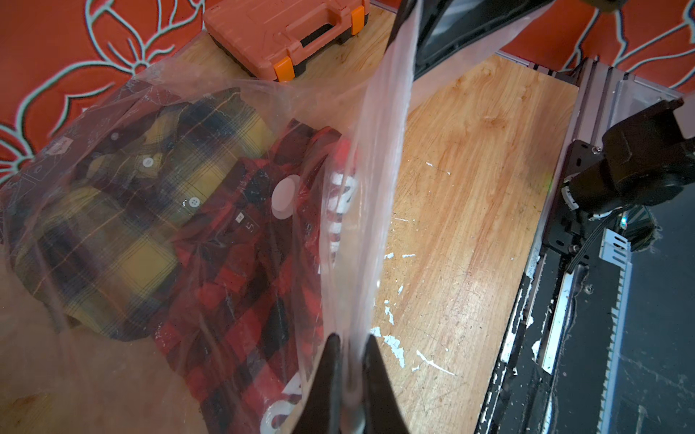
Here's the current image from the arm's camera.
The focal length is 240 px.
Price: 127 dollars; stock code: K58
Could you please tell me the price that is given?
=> 127 dollars
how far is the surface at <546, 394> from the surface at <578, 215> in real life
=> My estimate is 23.2 centimeters.
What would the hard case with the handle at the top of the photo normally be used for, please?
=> Storing and carrying tools
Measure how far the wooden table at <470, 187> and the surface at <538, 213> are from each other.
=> Roughly 10.3 centimeters in a straight line.
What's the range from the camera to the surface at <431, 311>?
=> About 32.1 centimeters from the camera.
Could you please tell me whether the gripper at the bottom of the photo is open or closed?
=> Closed, or nearly so
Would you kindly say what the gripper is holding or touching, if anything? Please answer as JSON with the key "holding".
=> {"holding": "translucent plastic bag or sheet"}
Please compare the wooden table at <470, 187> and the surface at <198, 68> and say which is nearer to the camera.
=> The wooden table at <470, 187> is closer.
